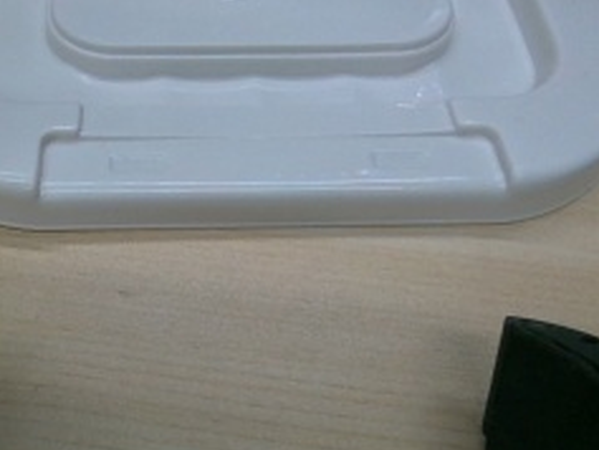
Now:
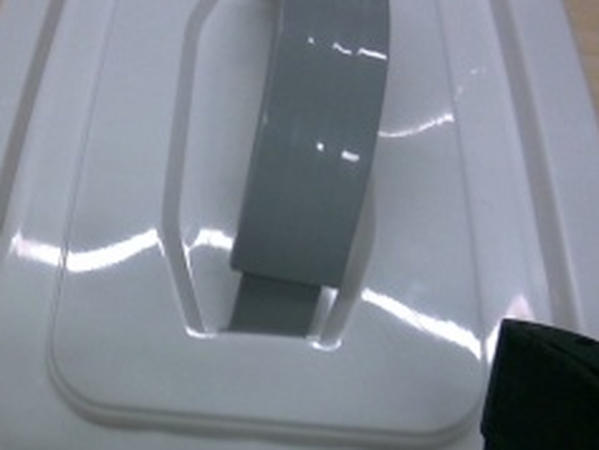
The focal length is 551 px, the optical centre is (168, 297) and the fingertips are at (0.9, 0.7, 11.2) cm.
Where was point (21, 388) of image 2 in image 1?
[24, 57]
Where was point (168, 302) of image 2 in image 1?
out of view
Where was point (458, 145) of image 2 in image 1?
out of view
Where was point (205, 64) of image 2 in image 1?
out of view
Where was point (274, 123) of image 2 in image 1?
out of view
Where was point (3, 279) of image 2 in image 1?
out of view
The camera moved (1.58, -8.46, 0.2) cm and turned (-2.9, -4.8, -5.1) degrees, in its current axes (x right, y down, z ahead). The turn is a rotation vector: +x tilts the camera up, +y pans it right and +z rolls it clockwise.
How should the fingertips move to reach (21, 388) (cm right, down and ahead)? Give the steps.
Match in image 1: (24, 57)
Lens distortion: small
With the camera's turn undone = (24, 57) rotated by (2.9, 4.8, 5.1) degrees = (93, 17)
Parallax in y = 17 - 388 = -371 px
Pixels from centre = 17 - 297 = -280 px
Depth = (focal length * move down - pixels from centre * move ahead) / parallax = (551 * (-8.46) - (-280) * 0.2) / (-371) = (-4661.46 - (-56)) / (-371) = -4605.46 / (-371) = 12.4 cm
Right of the camera = (x - centre x) * depth / focal length = (21 - 168) * 12.4 / 551 = -3.3 cm
Down from the camera = (y - centre y) * depth / focal length = (388 - 297) * 12.4 / 551 = 2.0 cm
Offset = (right, down, depth) - fingertips = (-3.3, 2.0, 12.4) - (0.9, 0.7, 11.2) = (-4.2, 1.3, 1.2) cm
Is that point where the fingertips would close? maybe
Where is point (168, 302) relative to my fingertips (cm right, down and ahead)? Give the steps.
Match in image 1: out of view, so can't triangulate
Depth ≈ 12.8 cm
Right of the camera = (x - centre x) * depth / focal length = (168 - 168) * 12.8 / 551 = 0.0 cm
Down from the camera = (y - centre y) * depth / focal length = (302 - 297) * 12.8 / 551 = 0.1 cm
Offset = (right, down, depth) - fingertips = (0.0, 0.1, 12.8) - (0.9, 0.7, 11.2) = (-0.9, -0.6, 1.6) cm
Is that point where the fingertips would close? no
